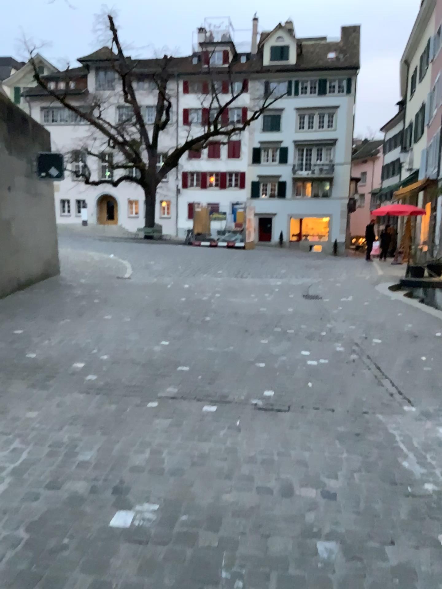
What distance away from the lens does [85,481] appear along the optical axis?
2453 millimetres

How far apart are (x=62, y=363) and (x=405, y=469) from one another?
300 cm

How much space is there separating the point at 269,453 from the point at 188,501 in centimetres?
70

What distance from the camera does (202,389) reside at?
3984 mm

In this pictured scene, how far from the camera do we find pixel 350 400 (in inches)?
153

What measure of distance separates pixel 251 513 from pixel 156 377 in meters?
2.09

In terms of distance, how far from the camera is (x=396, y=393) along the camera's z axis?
410 centimetres

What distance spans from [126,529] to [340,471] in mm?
1230

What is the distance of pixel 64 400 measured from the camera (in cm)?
356

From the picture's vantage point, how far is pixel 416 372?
469cm

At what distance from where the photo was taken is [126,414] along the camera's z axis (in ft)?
11.0

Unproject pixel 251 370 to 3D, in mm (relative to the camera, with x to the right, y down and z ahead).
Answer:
(285, 762, 4551)

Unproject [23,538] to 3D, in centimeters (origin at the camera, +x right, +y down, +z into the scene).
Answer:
(-80, 102, 200)

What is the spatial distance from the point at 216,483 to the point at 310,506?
479 mm

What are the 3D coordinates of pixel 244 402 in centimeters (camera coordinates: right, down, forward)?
(18, 86, 371)

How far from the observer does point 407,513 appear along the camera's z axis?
235 centimetres

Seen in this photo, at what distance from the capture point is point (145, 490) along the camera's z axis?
2402mm
